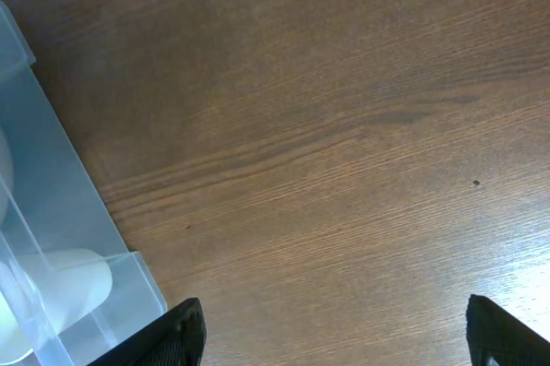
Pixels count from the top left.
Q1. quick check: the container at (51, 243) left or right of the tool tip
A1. left

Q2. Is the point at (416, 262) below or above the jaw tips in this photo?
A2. above

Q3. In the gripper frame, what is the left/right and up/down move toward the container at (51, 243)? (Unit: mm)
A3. 272 mm to the left, 122 mm down

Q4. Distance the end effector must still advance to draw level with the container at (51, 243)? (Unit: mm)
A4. approx. 218 mm

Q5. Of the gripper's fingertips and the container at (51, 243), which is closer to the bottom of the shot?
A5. the gripper's fingertips

